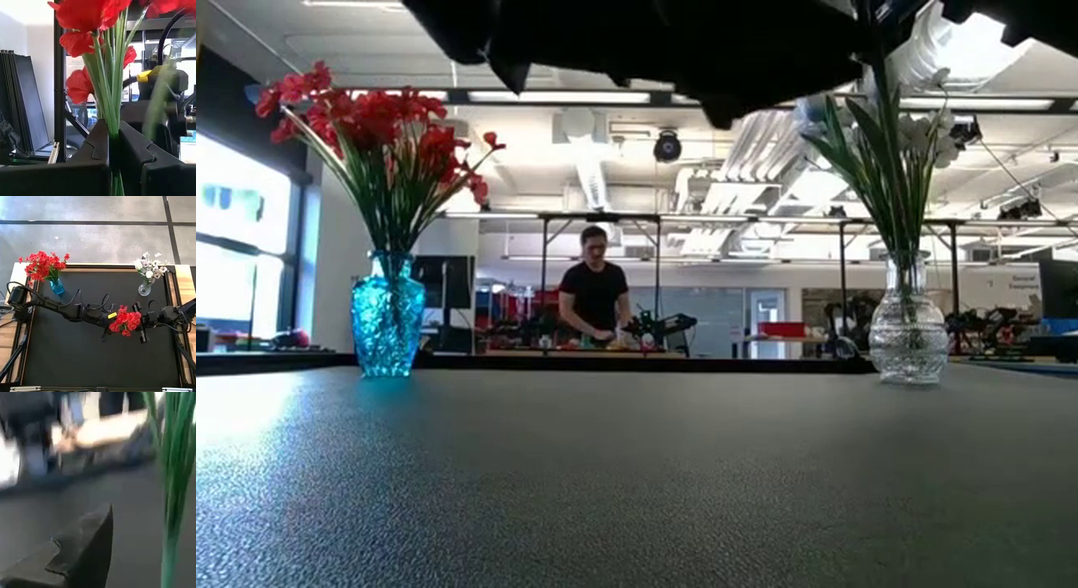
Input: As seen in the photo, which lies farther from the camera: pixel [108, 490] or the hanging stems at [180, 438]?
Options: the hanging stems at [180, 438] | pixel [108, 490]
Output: pixel [108, 490]
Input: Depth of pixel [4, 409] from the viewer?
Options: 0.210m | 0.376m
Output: 0.376m
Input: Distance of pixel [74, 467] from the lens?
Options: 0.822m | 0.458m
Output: 0.458m
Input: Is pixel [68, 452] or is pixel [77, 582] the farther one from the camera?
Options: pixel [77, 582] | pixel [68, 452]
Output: pixel [68, 452]
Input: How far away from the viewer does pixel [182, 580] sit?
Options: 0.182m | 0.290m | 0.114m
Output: 0.290m
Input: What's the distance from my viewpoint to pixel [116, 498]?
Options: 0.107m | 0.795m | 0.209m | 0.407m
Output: 0.407m
